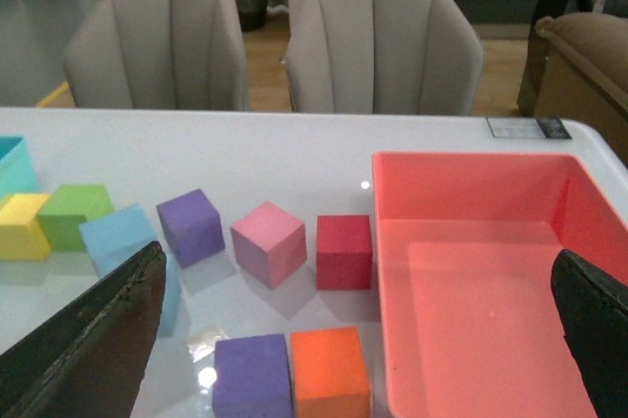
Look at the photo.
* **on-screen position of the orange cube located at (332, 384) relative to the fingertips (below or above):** Below.
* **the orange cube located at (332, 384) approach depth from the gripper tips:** 155 mm.
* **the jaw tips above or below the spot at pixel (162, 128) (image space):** Below.
